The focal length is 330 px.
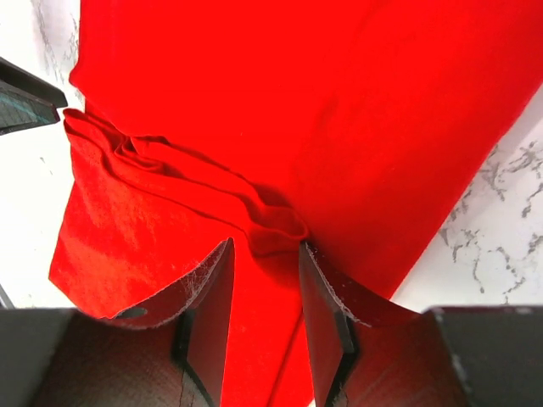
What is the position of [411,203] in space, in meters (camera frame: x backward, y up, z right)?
(-0.120, 0.000, 0.051)

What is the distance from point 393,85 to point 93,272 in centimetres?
25.2

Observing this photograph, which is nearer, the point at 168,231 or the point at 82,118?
the point at 168,231

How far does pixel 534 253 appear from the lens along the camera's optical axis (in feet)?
0.348

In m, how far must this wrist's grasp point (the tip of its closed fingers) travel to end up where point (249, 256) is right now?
0.016

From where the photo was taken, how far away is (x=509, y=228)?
0.356ft

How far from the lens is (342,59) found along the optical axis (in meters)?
0.123

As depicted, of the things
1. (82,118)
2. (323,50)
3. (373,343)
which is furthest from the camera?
(82,118)

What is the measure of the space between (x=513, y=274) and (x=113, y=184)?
213mm

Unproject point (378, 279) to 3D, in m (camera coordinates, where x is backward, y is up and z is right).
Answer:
(-0.132, -0.030, 0.043)

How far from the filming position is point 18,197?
0.396 meters

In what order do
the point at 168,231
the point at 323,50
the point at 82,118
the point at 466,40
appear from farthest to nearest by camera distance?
the point at 82,118
the point at 168,231
the point at 323,50
the point at 466,40

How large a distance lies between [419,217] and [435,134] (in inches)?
1.16

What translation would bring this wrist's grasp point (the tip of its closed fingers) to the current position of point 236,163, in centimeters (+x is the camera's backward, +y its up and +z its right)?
(-1.0, 4.0, -1.4)

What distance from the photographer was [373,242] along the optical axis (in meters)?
0.130

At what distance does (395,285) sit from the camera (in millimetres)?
130

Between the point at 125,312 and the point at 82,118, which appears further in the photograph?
the point at 82,118

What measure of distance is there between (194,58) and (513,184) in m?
0.144

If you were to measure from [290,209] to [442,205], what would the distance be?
0.196 ft

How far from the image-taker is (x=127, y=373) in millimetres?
47

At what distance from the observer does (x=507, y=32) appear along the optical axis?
9.6 cm

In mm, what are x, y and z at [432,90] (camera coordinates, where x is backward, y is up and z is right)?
(-109, 38, 54)

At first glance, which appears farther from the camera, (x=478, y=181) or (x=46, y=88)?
(x=46, y=88)

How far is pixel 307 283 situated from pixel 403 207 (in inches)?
1.77

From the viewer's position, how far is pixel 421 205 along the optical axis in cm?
11.8

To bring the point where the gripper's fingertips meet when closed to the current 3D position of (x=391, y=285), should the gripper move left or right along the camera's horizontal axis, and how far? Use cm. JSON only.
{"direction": "right", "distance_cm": 5.0}

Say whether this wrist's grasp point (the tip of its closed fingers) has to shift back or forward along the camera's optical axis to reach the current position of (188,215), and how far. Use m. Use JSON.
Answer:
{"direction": "forward", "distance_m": 0.033}
